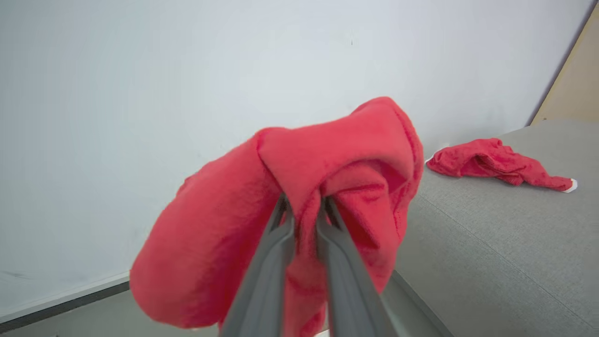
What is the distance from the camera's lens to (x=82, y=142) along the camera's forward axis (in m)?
0.43

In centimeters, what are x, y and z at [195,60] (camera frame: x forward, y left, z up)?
(44.8, 20.9, 23.6)

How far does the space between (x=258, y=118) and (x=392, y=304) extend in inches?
24.70

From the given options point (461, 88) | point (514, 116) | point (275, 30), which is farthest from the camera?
point (514, 116)

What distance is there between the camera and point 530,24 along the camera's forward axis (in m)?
0.84

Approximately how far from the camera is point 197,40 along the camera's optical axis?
433 millimetres

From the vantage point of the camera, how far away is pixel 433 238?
0.49 meters

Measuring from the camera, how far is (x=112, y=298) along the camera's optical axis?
0.63 m

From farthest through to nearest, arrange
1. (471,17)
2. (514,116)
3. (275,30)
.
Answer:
(514,116) → (471,17) → (275,30)

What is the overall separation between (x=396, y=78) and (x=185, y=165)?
2.168ft

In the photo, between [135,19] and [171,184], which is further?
[171,184]

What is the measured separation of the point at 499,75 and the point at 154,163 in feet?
4.32

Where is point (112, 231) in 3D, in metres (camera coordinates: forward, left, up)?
(0.551, 0.469, -0.134)

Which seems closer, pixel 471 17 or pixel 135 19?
pixel 135 19

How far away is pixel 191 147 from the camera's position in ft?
1.75

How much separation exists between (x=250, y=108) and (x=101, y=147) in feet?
1.05

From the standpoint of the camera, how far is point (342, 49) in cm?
57.4

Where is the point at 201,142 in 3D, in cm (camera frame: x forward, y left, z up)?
(54.0, 23.4, 8.6)

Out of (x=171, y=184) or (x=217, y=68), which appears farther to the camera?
(x=171, y=184)

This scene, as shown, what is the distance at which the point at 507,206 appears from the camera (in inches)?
17.93

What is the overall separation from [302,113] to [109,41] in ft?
1.38

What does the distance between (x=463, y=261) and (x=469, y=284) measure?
44mm

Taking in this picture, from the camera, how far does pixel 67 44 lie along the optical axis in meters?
0.35
